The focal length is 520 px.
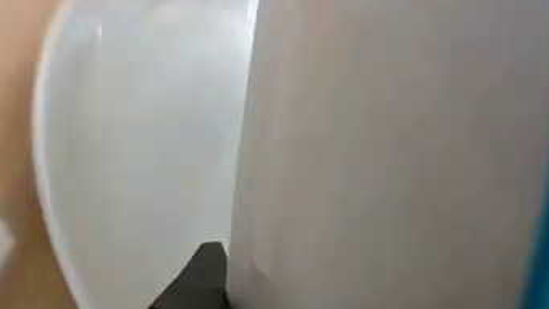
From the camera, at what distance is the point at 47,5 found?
231 millimetres

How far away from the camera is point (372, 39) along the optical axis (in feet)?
0.214

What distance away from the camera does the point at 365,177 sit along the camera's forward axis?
0.065m

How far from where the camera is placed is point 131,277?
0.619 feet

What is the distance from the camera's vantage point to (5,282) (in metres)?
0.164

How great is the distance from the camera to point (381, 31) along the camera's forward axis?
0.211 feet

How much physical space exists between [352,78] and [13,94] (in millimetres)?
174

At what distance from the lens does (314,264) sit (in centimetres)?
6.9

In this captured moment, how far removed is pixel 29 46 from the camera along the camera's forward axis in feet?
0.700

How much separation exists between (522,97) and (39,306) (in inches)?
6.53

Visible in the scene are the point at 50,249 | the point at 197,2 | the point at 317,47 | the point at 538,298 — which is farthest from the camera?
the point at 197,2

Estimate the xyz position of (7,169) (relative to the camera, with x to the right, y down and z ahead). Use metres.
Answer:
(-0.100, 0.005, 0.182)

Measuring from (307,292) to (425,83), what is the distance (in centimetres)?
3.0

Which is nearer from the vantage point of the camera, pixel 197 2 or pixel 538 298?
pixel 538 298

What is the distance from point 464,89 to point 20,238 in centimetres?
16.5

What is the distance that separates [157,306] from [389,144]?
39mm

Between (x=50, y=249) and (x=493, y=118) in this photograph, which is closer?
(x=493, y=118)

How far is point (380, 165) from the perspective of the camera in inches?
2.50

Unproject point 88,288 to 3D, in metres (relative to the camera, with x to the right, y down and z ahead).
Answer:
(-0.065, 0.047, 0.174)

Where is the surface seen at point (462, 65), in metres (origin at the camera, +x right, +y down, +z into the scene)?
(0.019, -0.009, 0.058)

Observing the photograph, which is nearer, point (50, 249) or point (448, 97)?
point (448, 97)

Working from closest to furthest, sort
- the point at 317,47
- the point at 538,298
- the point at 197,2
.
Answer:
the point at 538,298
the point at 317,47
the point at 197,2
